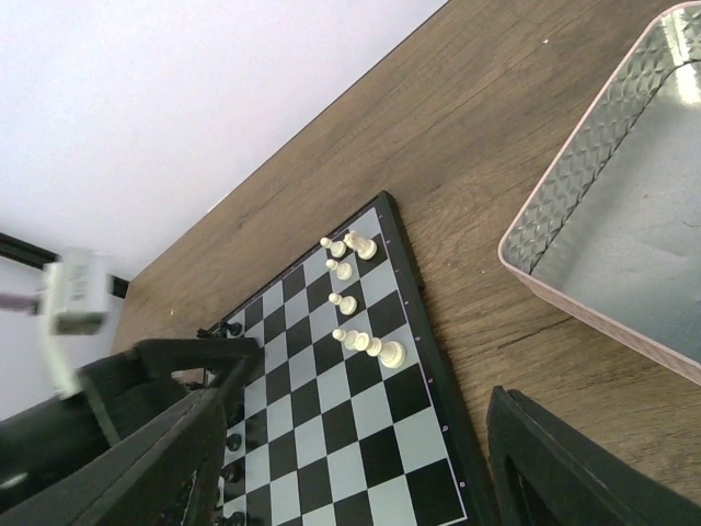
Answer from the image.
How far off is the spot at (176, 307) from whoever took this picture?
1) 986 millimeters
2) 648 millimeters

2

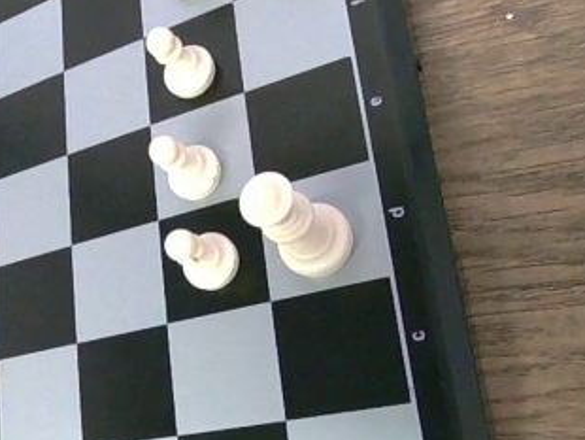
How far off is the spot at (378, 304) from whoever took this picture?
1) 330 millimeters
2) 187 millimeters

2

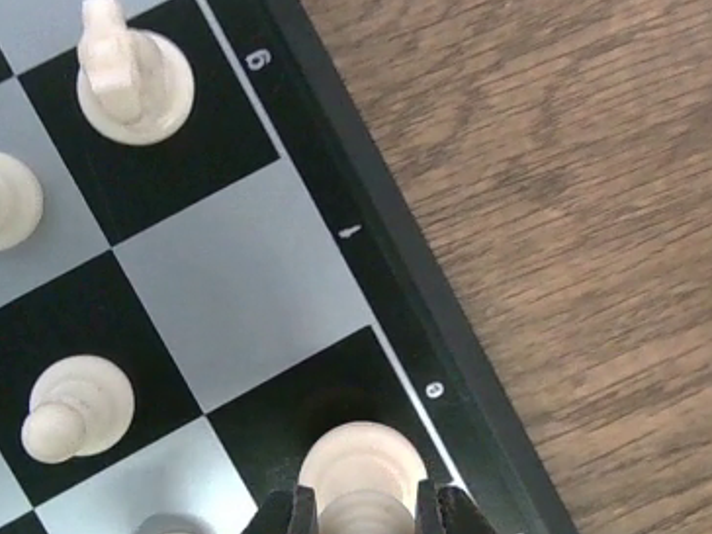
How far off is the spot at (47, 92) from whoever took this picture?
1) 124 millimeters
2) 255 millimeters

1

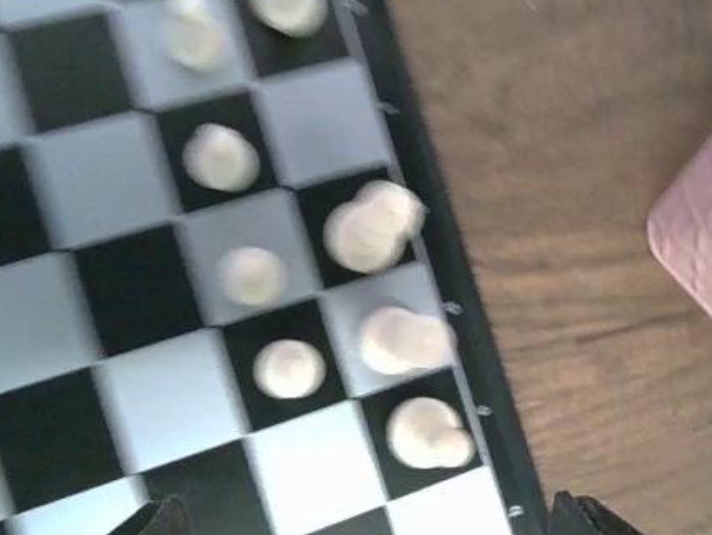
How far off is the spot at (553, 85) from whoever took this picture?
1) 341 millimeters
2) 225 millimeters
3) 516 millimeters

2

